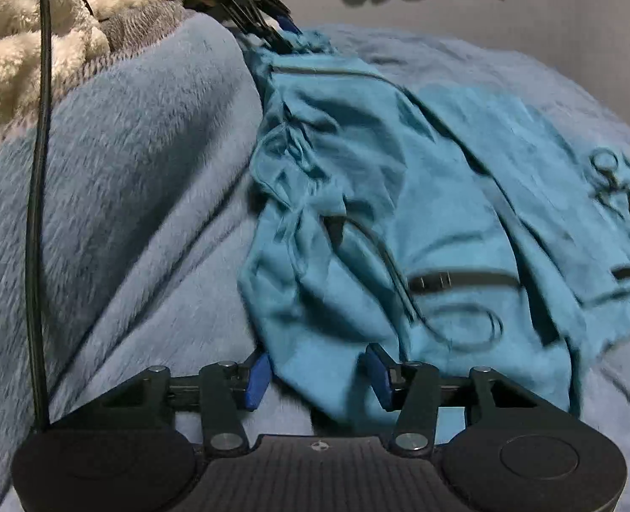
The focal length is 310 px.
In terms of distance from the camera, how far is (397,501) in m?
0.039

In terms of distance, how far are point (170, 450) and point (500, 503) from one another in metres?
0.062

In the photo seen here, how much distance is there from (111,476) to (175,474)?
13 millimetres

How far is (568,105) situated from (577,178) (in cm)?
48.9

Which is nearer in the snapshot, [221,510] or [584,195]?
[221,510]

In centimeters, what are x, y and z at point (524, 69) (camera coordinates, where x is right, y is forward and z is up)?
(79.1, 85.1, 74.1)

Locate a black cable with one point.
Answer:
(37, 190)

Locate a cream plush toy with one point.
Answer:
(29,34)

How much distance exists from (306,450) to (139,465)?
34 mm

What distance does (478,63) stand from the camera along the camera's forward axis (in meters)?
0.818

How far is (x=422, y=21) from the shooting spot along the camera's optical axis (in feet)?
5.230

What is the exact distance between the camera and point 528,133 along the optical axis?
54.9cm

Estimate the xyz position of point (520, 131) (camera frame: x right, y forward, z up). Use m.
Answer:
(0.451, 0.552, 0.286)

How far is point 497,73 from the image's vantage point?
0.777 m

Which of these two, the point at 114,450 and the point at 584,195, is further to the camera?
the point at 584,195

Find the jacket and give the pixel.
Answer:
(402, 190)

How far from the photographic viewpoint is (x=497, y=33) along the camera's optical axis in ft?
5.151

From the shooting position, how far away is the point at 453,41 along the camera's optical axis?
2.953ft

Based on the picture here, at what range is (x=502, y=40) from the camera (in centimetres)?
160.3
